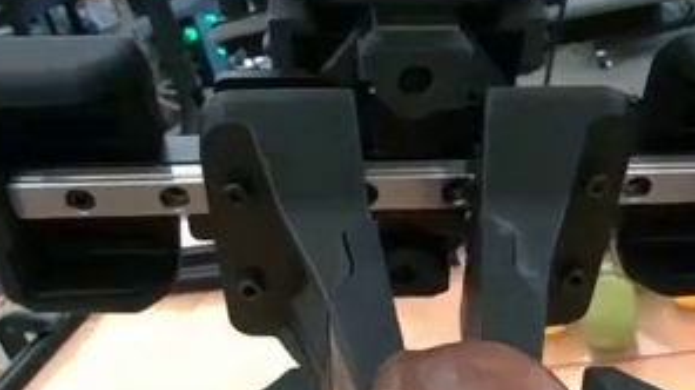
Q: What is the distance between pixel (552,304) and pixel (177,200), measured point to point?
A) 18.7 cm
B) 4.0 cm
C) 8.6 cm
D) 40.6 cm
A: C
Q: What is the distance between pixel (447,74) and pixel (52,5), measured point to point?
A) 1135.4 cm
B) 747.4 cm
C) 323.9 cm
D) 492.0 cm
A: D
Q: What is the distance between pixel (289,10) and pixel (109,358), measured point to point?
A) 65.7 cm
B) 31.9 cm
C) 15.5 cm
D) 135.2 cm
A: A
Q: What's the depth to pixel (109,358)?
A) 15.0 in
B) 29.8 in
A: B
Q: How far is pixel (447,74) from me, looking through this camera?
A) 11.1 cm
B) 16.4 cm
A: B
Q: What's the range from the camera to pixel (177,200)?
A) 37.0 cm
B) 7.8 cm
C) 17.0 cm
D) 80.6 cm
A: C
